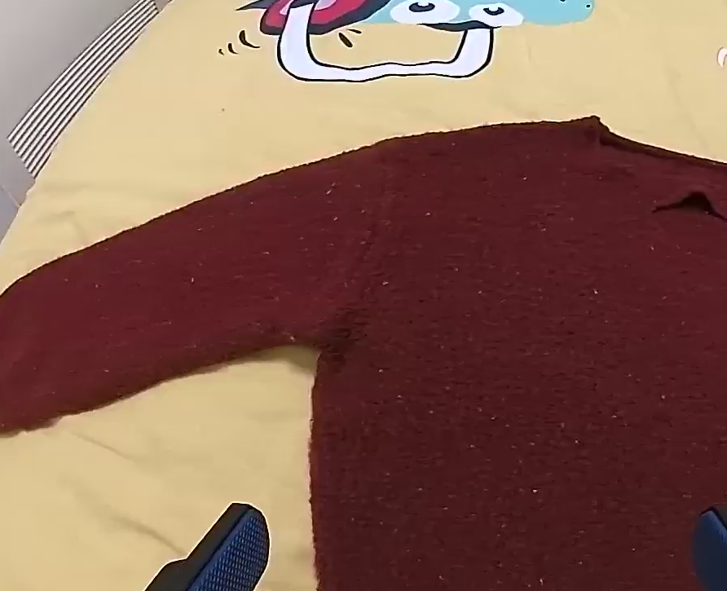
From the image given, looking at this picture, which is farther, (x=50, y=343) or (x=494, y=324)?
(x=50, y=343)

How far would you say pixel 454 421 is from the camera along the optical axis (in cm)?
27.4

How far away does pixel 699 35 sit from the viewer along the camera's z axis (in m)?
0.485

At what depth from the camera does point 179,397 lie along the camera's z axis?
0.325 metres

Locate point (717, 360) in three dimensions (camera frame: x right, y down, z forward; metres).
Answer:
(0.221, 0.036, 0.257)

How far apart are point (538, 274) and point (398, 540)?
188mm

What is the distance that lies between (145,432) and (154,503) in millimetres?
50

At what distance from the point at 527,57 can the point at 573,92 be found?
77 millimetres

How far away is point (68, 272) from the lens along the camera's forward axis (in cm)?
41.8

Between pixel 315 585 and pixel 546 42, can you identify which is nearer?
pixel 315 585

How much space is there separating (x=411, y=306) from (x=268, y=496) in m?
0.146

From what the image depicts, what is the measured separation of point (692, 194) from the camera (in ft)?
1.073

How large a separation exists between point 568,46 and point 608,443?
0.433 metres

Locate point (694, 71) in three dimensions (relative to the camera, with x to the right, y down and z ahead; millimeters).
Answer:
(348, -270, 433)

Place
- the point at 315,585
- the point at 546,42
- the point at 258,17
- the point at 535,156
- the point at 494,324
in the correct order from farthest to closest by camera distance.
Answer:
the point at 258,17, the point at 546,42, the point at 535,156, the point at 494,324, the point at 315,585

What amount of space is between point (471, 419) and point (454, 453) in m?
0.022

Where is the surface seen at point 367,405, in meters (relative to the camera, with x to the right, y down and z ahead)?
(0.001, 0.063, 0.287)

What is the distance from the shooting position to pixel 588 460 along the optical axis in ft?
0.809

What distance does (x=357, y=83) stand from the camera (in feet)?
1.559

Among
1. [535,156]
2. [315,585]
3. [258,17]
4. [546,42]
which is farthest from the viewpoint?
[258,17]

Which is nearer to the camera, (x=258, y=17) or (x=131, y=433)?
(x=131, y=433)

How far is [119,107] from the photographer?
579 millimetres

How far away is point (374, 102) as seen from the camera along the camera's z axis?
0.450m
